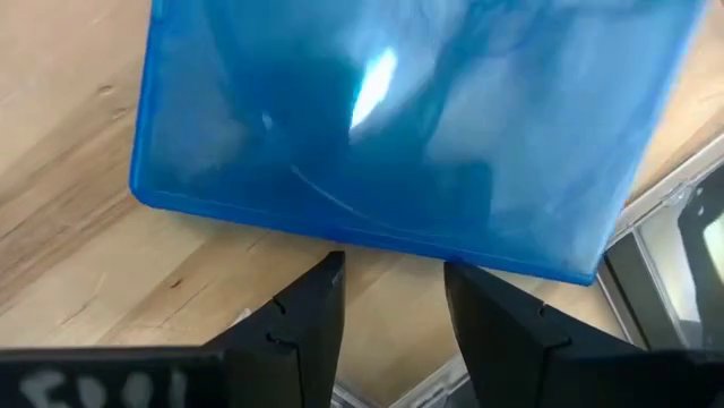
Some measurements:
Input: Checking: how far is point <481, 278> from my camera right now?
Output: 8.8cm
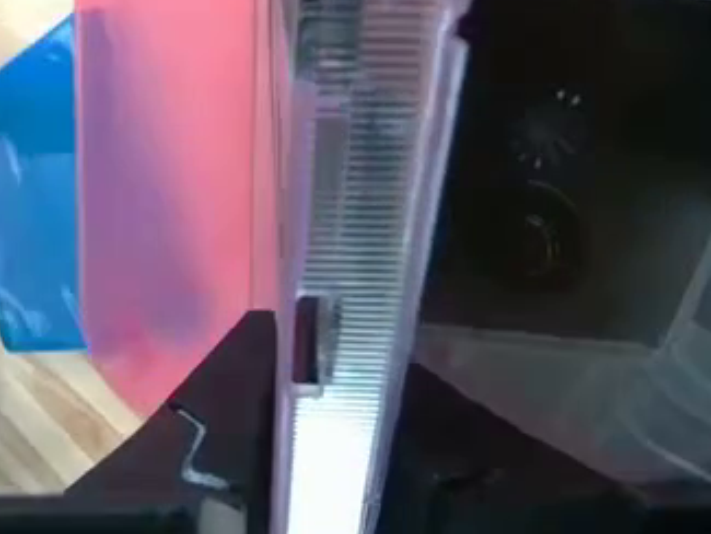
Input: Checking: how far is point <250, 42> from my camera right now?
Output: 21.6cm
